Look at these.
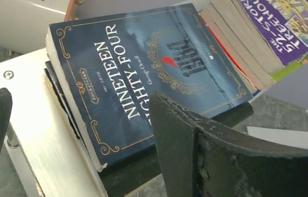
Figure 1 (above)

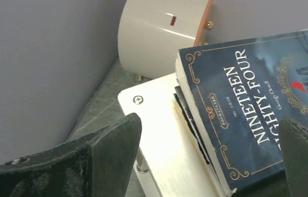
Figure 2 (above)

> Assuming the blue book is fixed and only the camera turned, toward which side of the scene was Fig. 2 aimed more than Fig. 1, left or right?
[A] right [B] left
B
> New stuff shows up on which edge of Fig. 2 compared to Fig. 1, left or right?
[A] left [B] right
A
